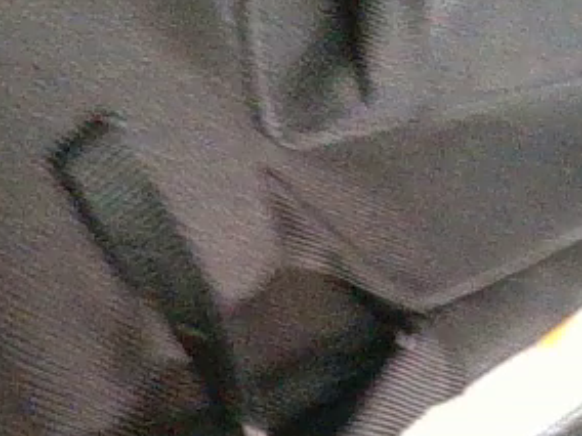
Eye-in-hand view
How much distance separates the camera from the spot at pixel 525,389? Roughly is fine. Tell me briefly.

Around 16 inches.

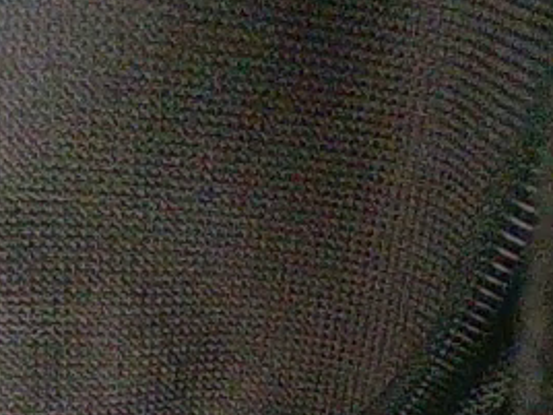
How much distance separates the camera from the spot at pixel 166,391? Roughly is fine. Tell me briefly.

Around 5 inches.

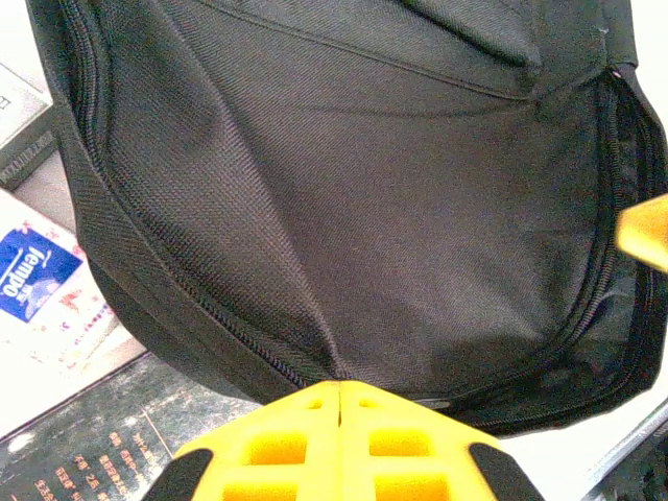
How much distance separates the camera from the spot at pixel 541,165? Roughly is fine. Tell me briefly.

Around 10 inches.

